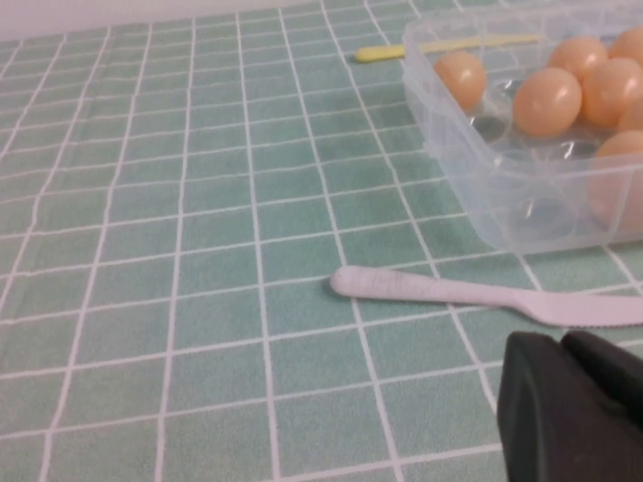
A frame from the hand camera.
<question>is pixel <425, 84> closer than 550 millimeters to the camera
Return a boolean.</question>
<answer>True</answer>
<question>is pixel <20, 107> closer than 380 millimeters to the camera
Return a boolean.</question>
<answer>False</answer>
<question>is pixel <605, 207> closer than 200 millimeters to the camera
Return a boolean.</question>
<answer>False</answer>
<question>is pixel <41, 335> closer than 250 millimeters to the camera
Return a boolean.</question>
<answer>False</answer>
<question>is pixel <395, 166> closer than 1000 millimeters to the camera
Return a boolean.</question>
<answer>True</answer>
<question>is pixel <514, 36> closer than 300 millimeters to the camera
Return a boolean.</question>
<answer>False</answer>
